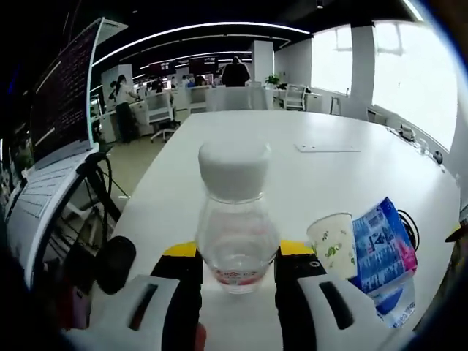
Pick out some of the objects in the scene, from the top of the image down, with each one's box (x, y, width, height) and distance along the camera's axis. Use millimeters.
1. green potted plant: [265, 74, 15, 14], 3004 mm
2. white office chair: [283, 84, 23, 27], 2831 mm
3. white office chair: [188, 86, 23, 28], 2247 mm
4. white office chair: [206, 86, 62, 25], 939 mm
5. white office chair: [145, 91, 31, 52], 2285 mm
6. white power strip: [295, 144, 66, 9], 456 mm
7. patterned paper cup: [307, 213, 51, 66], 140 mm

